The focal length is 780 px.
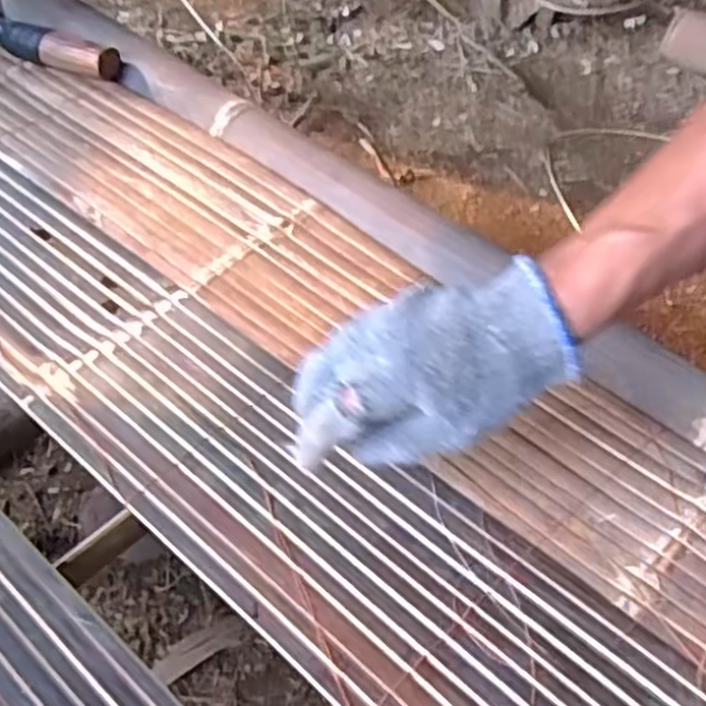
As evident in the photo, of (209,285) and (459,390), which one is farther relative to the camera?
(209,285)

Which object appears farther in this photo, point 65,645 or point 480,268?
point 480,268

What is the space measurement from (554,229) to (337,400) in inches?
30.79

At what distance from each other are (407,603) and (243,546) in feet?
0.353

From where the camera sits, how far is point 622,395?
54.9 centimetres

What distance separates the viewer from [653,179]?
39.2 centimetres

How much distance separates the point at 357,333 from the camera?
41.9 cm

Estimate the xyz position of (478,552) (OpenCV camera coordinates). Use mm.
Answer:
(77, 123, 467)

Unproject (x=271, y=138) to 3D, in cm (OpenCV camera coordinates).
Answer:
(-7.4, -19.1, 74.0)

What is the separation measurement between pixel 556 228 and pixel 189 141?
55.6cm

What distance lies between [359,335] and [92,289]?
11.84 inches

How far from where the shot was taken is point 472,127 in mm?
1288

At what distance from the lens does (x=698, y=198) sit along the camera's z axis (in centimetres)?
37.6

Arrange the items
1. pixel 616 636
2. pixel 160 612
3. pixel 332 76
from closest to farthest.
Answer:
pixel 616 636
pixel 160 612
pixel 332 76

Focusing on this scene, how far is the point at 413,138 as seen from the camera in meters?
1.282

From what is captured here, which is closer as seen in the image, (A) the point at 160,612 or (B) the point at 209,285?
(B) the point at 209,285

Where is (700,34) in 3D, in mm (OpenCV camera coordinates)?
(543, -491, 1285)

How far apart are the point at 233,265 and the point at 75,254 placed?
0.131m

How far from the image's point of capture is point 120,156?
2.450 feet

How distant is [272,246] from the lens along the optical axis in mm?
659

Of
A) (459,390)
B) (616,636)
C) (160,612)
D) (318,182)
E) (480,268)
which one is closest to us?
(459,390)

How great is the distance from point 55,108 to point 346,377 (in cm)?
55.3

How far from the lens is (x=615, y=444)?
52.7 centimetres
